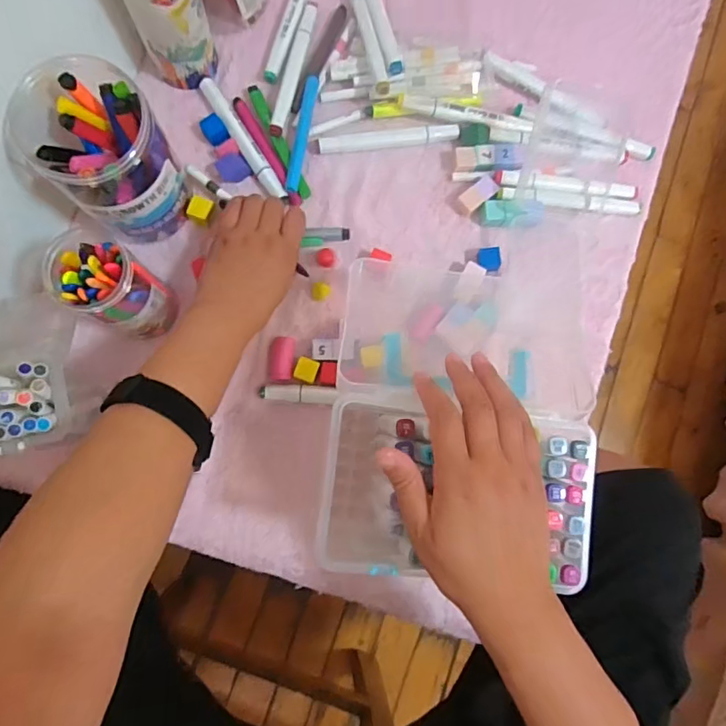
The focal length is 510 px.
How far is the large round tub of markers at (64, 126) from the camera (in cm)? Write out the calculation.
Edge pixels: (106, 60), (107, 229)
Real size across the view ≈ 14.7 cm
Apparent size = √((107 − 106)² + (229 − 60)²) = 169 px
Distance = focal length × real size ÷ apparent size = 510 × 14.7 ÷ 169 = 44.4 cm
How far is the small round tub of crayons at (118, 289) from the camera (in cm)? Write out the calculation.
Edge pixels: (45, 257), (175, 309)
Real size across the view ≈ 11.9 cm
Apparent size = √((175 − 45)² + (309 − 257)²) = 140 px
Distance = focal length × real size ÷ apparent size = 510 × 11.9 ÷ 140 = 43.4 cm
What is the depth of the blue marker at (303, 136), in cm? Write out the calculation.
Edge pixels: (314, 75), (290, 196)
Real size across the view ≈ 12.4 cm
Apparent size = √((314 − 290)² + (196 − 75)²) = 123 px
Distance = focal length × real size ÷ apparent size = 510 × 12.4 ÷ 123 = 51.4 cm
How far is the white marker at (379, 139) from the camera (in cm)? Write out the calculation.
Edge pixels: (317, 146), (459, 131)
Real size across the view ≈ 14.4 cm
Apparent size = √((459 − 317)² + (146 − 131)²) = 143 px
Distance = focal length × real size ÷ apparent size = 510 × 14.4 ÷ 143 = 51.4 cm
